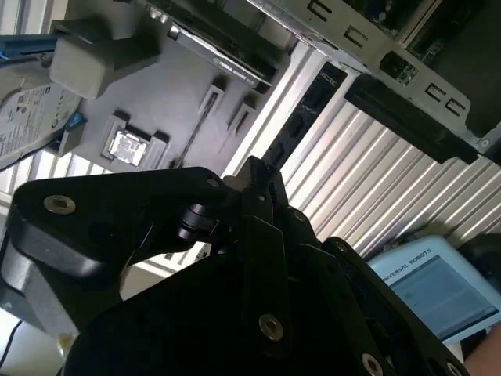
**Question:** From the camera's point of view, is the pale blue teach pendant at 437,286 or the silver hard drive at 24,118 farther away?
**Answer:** When the silver hard drive at 24,118 and the pale blue teach pendant at 437,286 are compared by camera distance, the farther is the pale blue teach pendant.

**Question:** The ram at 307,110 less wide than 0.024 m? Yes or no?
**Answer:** Yes

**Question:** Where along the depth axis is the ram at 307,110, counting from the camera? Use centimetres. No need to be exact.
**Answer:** In camera coordinates, the ram at 307,110 has a depth of 13 cm.

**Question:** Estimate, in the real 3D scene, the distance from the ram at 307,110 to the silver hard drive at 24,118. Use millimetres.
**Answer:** From the ram at 307,110 to the silver hard drive at 24,118 it is 228 mm.

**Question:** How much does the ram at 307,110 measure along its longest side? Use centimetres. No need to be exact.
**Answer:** From one end to the other, the ram at 307,110 is roughly 5 cm.

